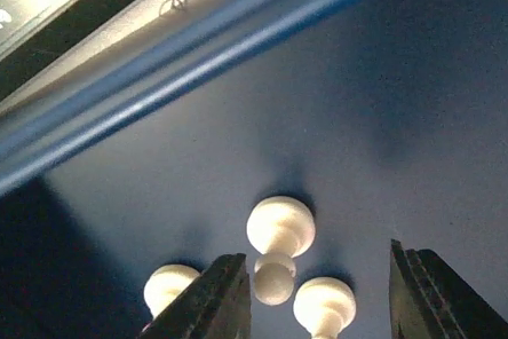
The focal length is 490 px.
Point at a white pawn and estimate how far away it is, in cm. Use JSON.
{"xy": [282, 229], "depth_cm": 11.2}
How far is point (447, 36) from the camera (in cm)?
9.8
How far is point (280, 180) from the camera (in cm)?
11.4
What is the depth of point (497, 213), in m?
0.116
